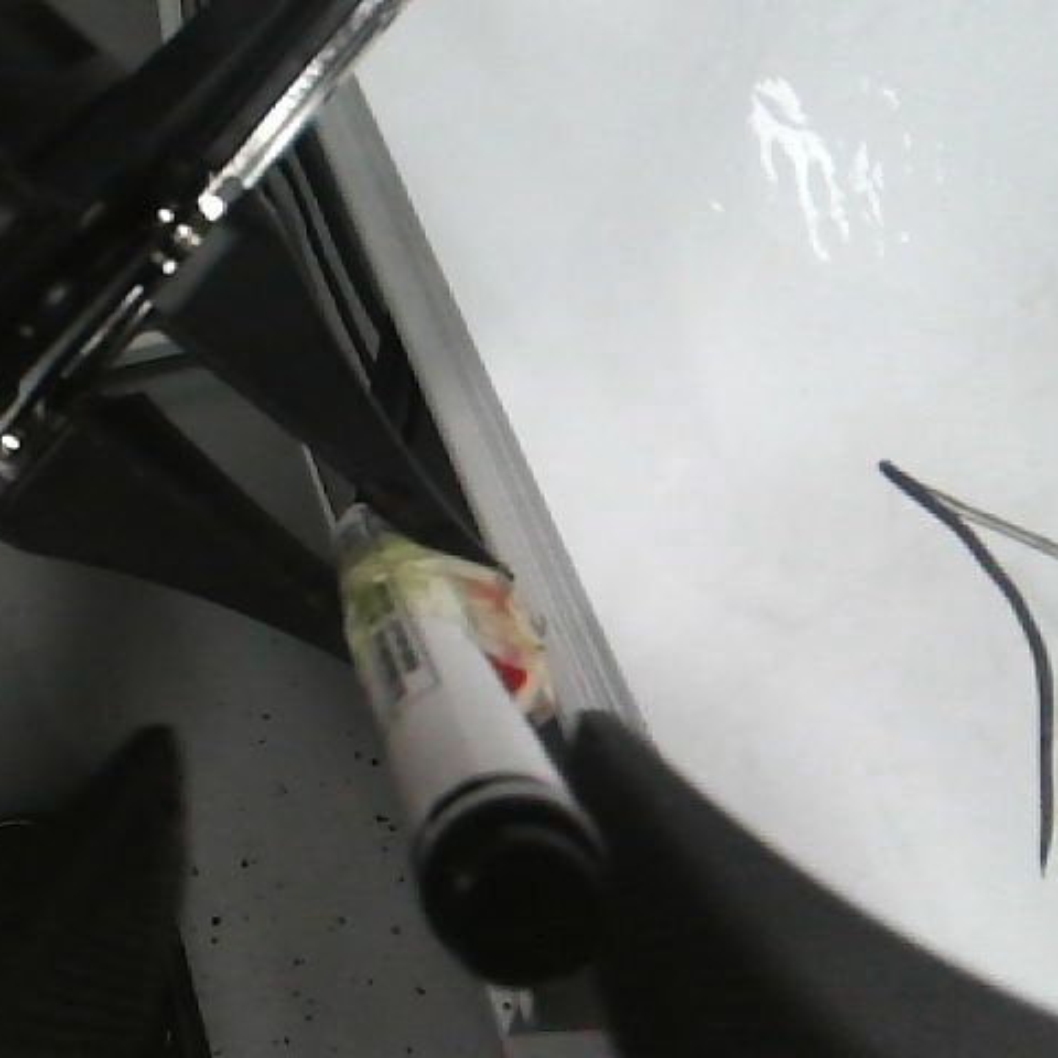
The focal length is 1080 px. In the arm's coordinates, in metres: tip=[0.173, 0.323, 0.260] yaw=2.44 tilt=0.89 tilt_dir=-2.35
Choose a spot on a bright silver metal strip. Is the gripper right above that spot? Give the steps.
Bright silver metal strip: pixel (258, 139)
Going straight down, the gripper lands at: (387, 799)
Gap right in the image: about -0.016 m
Gap up in the image: about 0.087 m
Image right, in the arm's axes = (cos(yaw), sin(yaw)) = (cos(2.44), sin(2.44)) = (-0.764, 0.645)
Image up, in the arm's axes = (-sin(yaw), cos(yaw)) = (-0.645, -0.764)
Move = gap right * image right + gap up * image up = -0.016 * (-0.764, 0.645) + 0.087 * (-0.645, -0.764) = (-0.044, -0.077) m
Goal = tip + move = (0.173, 0.323) + (-0.044, -0.077) = (0.129, 0.246) m
Distance to move = sqrt((-0.044)^2 + (-0.077)^2) = 0.089 m
Lined up (within 0.02 m)? 0.089 >= 0.02, so no
